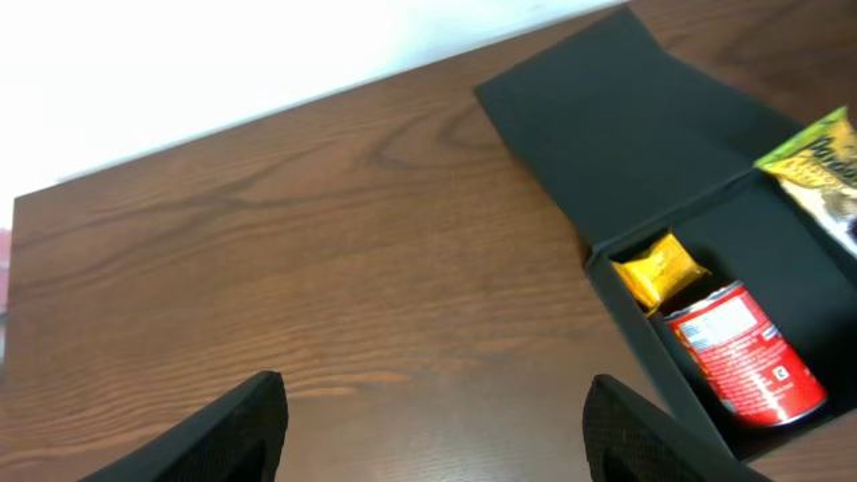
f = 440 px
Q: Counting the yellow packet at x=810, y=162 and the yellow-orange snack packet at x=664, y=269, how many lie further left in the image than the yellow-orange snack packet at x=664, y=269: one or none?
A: none
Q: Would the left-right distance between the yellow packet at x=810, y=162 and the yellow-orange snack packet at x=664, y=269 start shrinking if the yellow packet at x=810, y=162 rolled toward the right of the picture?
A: no
